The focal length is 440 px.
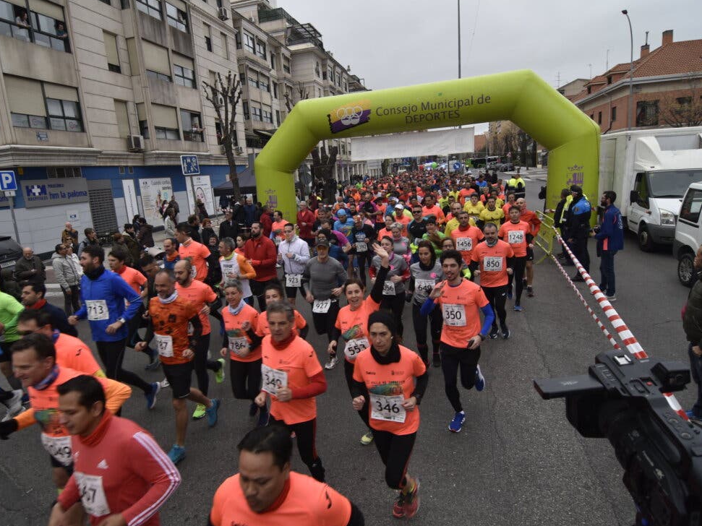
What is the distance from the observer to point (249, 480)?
1651 millimetres

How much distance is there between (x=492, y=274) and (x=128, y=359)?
19.3 feet

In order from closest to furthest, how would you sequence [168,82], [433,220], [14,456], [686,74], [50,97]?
1. [14,456]
2. [433,220]
3. [50,97]
4. [168,82]
5. [686,74]

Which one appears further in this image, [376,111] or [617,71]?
[617,71]

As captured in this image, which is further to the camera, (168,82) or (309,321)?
(168,82)

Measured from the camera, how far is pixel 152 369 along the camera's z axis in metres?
6.58

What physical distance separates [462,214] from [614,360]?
20.0ft

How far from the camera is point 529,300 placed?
8.86 metres

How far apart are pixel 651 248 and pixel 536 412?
31.9ft

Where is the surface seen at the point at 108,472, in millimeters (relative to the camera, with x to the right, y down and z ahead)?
(-1214, 1047, 2118)

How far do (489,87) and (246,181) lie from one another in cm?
1471

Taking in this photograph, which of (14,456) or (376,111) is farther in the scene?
(376,111)

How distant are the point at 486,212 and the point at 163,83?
67.0 ft

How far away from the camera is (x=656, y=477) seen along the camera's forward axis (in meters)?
1.43

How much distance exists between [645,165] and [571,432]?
11.3 m

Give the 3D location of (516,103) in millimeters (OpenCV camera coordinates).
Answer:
(4442, -4304, 12315)

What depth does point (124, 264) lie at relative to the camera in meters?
5.81

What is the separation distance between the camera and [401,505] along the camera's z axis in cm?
336

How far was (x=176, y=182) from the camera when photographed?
25598 millimetres

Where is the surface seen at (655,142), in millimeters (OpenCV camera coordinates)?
(8488, -3365, 12993)

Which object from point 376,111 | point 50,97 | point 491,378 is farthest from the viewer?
point 50,97

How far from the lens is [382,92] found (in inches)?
505

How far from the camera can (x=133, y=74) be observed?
22.3 metres
